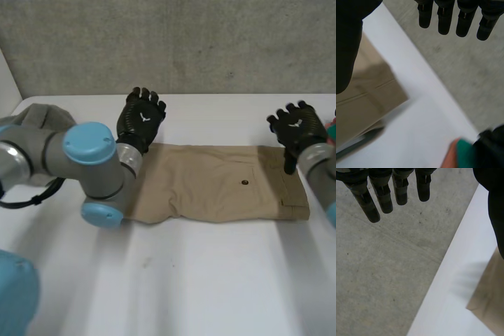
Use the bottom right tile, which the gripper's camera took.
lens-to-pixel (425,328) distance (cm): 37.6
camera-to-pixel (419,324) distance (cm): 43.6
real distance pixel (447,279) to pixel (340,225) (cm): 40.9
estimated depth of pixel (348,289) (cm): 47.7
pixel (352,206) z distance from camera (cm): 51.0
